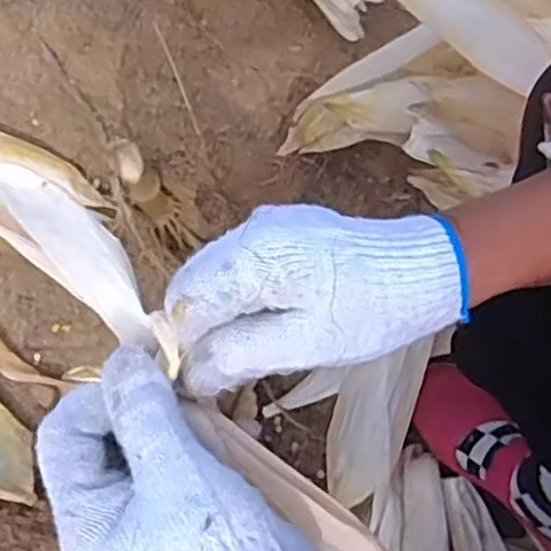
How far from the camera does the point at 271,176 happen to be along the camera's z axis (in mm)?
797

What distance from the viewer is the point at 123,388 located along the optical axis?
317 millimetres

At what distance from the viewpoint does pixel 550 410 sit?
634mm

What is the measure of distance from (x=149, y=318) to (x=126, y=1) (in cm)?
59.9

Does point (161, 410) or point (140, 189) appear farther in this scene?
point (140, 189)

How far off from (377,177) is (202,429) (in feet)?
1.69

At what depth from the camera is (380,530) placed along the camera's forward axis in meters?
0.71

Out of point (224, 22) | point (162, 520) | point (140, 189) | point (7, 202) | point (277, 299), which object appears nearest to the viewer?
point (162, 520)

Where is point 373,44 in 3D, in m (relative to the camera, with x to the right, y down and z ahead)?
(0.104, -0.245, 0.814)

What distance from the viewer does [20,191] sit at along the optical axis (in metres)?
0.42

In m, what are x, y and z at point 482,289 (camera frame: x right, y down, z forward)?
(0.091, 0.006, 0.340)

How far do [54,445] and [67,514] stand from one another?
28 millimetres

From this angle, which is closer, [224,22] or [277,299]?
[277,299]

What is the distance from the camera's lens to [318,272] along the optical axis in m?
0.32

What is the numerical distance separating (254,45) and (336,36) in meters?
0.09

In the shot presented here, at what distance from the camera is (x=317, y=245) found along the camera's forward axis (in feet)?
1.05

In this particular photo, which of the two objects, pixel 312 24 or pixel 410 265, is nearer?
pixel 410 265

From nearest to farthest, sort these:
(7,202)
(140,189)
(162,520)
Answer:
1. (162,520)
2. (7,202)
3. (140,189)

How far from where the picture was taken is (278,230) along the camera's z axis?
0.32m

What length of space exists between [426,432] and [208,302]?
1.587ft

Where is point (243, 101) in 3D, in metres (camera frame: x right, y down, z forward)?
(-0.034, -0.186, 0.828)

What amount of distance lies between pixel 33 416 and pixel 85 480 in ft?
1.80

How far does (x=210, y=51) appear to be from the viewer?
82.5 cm
